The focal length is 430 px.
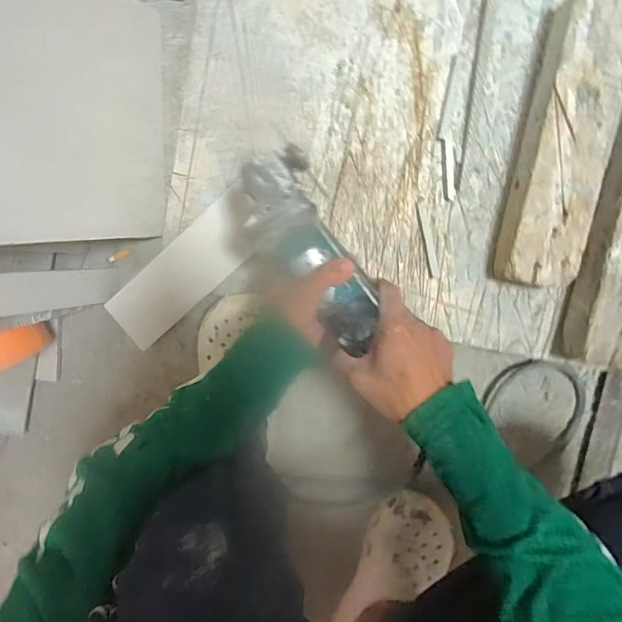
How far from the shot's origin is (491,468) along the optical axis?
15.79 inches

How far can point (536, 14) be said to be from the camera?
51.7 centimetres

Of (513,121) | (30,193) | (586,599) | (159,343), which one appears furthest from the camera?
(159,343)

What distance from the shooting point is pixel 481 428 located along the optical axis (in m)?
0.424

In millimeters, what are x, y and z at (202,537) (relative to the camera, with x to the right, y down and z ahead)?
(-66, 128, 260)

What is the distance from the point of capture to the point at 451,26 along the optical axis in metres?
0.511

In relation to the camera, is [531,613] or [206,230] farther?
[206,230]

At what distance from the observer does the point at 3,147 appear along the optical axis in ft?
1.176

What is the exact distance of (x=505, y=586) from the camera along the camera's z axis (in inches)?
15.02

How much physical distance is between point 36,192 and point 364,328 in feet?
1.205

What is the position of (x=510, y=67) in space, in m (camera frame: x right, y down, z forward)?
(0.232, -0.295, 0.528)

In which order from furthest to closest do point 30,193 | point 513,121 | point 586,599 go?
point 513,121
point 30,193
point 586,599

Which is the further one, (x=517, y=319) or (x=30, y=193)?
(x=517, y=319)

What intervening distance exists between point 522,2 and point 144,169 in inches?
19.47

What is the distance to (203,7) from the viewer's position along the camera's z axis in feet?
1.599

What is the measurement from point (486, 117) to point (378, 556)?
0.580 m

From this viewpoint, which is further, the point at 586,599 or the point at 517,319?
the point at 517,319

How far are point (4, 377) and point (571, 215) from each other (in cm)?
74.8

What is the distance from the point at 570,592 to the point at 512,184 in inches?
15.84

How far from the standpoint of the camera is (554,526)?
0.384m

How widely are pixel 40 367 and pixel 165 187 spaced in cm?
32.1

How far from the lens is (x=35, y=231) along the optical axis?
41.2cm

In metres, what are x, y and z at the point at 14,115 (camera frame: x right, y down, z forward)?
(-0.290, -0.192, 0.360)
